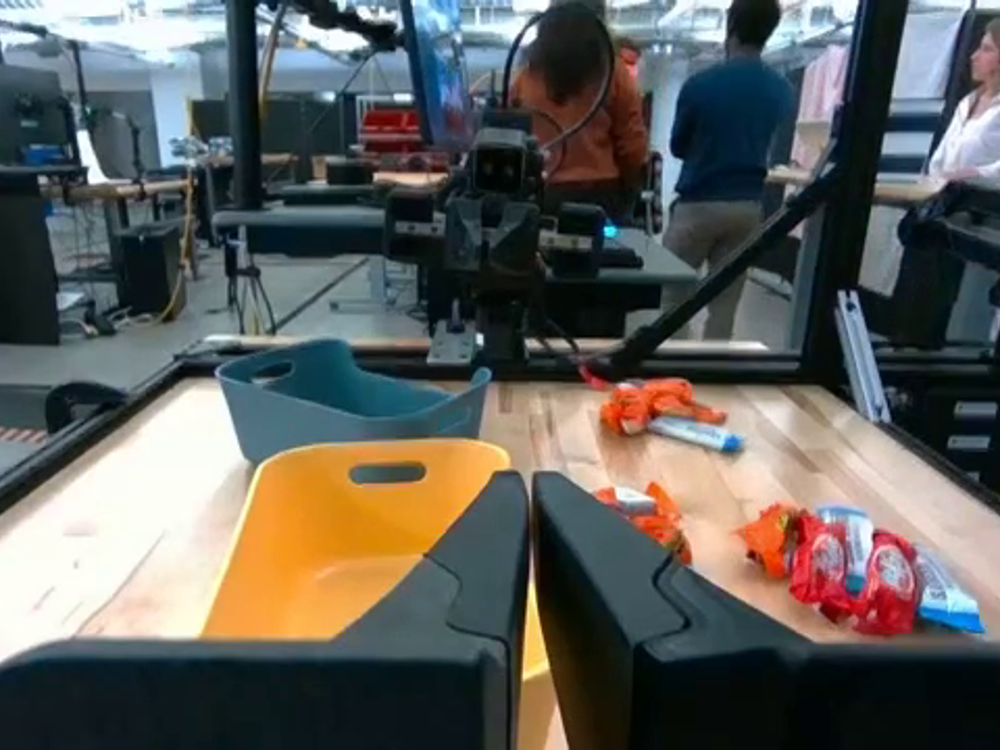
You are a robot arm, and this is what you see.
<question>Operator question: is the orange bin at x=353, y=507 on the right of the gripper?
A. Yes
B. No</question>
<answer>B</answer>
<question>what in-plane offset gets the end effector aligned with the red candy at x=886, y=603 in the wrist cam view
A. right 8.4 inches; down 7.1 inches
B. right 8.4 inches; up 7.1 inches
C. left 8.4 inches; up 7.1 inches
D. left 8.4 inches; down 7.1 inches</question>
<answer>A</answer>
<question>Report the distance the orange bin lies ahead of the fingertips along the gripper's heading.
A. 10.4 inches
B. 5.5 inches</question>
<answer>A</answer>
<question>Along the approach direction, how far is the red candy at x=886, y=603 past the fingertips?
A. 29.2 inches
B. 15.3 inches
C. 8.0 inches</question>
<answer>C</answer>
<question>For the orange bin, give the up-or-down offset from the gripper's boresight in the wrist image.
A. down 6.2 inches
B. up 6.2 inches</question>
<answer>A</answer>
